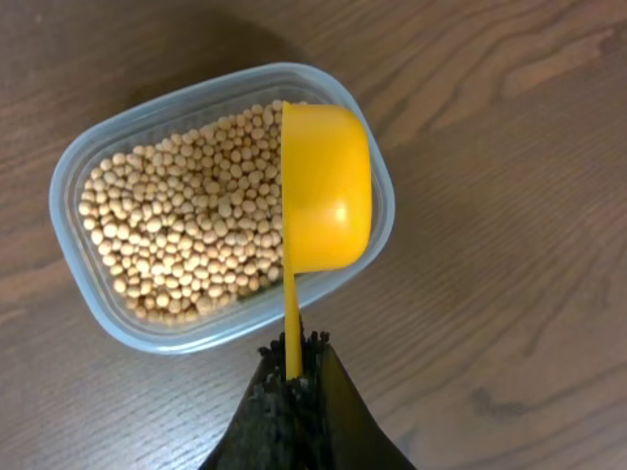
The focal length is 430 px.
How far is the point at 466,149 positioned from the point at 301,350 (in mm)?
274

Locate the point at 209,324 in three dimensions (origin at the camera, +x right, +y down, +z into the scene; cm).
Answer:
(-5.0, 4.3, 20.2)

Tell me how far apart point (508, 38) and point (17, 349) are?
1.333 feet

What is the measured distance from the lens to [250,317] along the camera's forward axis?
0.206 m

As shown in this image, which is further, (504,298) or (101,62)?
(504,298)

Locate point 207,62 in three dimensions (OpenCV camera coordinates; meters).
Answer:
(-0.071, -0.116, 0.278)

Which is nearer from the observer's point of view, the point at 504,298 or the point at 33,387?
the point at 33,387

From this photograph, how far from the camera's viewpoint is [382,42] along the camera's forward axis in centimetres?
31.1

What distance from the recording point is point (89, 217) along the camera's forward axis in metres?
0.194

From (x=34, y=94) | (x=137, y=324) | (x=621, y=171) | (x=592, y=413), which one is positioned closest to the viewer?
(x=137, y=324)

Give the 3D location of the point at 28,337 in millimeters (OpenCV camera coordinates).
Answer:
(-168, 61, 238)

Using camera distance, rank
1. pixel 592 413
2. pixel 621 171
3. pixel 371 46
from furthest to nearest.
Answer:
pixel 621 171 > pixel 592 413 > pixel 371 46

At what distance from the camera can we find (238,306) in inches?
8.38

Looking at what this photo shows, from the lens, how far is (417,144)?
311mm

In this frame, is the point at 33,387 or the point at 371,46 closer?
the point at 33,387

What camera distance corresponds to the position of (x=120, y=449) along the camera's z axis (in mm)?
247

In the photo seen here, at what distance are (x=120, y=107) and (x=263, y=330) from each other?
17.0 centimetres

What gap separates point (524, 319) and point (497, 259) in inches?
1.93

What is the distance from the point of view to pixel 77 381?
24.3 centimetres

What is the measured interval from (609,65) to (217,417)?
16.01 inches

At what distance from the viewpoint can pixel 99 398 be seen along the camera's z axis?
9.68 inches

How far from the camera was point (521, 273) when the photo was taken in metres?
0.324

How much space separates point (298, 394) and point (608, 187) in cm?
37.0
